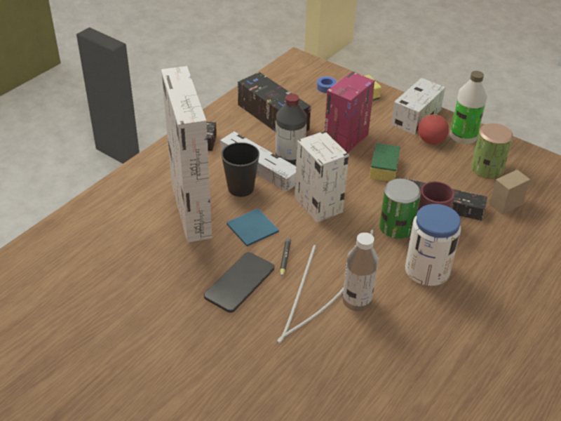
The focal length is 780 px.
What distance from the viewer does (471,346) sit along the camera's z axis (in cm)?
143.3

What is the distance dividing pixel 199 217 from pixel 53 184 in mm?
1780

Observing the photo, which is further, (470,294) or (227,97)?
(227,97)

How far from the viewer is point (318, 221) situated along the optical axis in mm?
1668

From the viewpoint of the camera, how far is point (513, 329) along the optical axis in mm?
1465

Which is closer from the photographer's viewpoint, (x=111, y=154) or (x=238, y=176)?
(x=238, y=176)

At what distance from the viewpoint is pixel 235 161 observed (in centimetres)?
173.2

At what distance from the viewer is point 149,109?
11.761ft

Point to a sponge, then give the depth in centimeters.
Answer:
(384, 162), 176.3 centimeters

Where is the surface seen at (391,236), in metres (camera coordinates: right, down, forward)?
(0.233, 0.054, 1.629)

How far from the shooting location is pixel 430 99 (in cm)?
189.8

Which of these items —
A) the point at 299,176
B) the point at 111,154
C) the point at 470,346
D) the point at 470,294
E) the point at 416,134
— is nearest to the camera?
the point at 470,346

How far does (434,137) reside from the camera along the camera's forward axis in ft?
6.044

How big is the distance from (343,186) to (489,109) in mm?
2223

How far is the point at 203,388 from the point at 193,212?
0.372 metres

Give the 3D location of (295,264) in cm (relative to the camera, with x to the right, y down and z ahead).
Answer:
(3.1, 11.0, 157.4)

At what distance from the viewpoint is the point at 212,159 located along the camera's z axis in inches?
71.57

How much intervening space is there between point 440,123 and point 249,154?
0.469 metres
